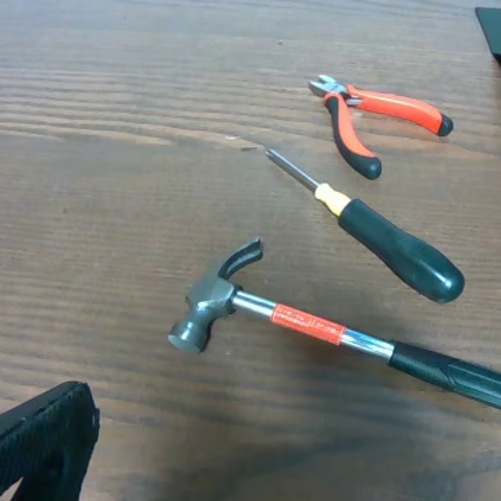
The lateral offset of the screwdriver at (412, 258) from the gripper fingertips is 5 cm to the right.
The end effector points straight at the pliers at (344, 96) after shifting 2 cm to the right and 3 cm up.
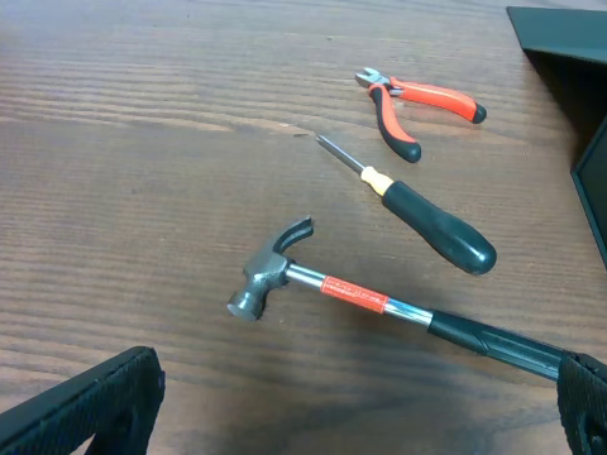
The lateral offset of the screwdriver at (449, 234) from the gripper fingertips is 5 cm to the right.
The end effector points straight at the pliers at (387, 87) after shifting 2 cm to the right and 3 cm up.
